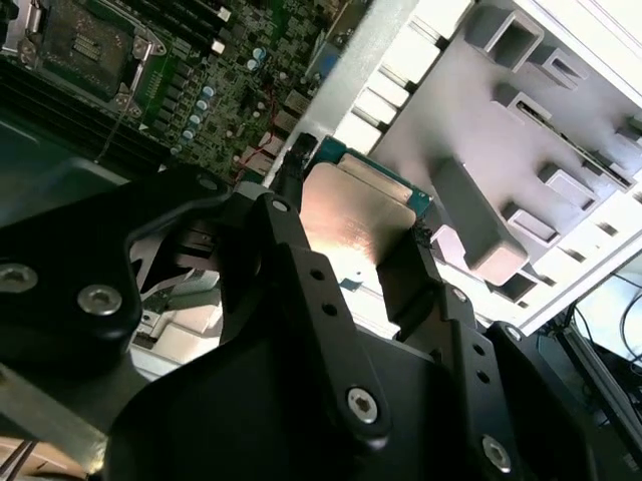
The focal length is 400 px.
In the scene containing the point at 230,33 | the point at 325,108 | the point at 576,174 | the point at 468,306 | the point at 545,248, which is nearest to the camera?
the point at 468,306

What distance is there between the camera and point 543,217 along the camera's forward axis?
1.268 ft

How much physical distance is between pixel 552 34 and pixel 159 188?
0.331m

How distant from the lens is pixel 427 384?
8.2cm

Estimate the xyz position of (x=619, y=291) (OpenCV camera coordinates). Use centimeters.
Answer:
(102.6, 18.0, 134.5)

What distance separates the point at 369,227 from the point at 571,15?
0.279m

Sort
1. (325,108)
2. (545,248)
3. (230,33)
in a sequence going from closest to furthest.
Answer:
(325,108) → (230,33) → (545,248)

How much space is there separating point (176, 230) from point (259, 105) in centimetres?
23.2

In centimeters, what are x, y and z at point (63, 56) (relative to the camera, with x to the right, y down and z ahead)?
(-19.3, -13.8, 29.7)

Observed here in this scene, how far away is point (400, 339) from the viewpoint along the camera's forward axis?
123 millimetres

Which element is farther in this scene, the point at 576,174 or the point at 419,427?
the point at 576,174

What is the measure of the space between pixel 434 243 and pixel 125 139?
299 mm

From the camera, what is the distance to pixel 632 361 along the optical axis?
1547mm

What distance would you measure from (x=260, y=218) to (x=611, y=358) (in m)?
1.942

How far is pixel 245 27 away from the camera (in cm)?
28.8

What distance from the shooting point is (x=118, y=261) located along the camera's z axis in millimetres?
72

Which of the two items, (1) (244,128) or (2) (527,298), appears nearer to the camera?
(1) (244,128)

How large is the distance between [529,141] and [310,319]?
1.135 ft

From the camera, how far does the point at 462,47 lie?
0.308m

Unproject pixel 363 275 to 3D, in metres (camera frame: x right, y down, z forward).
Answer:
(0.017, 0.014, 0.156)

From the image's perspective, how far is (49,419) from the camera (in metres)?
0.058

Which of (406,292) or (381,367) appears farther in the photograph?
(406,292)

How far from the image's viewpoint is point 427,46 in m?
0.312
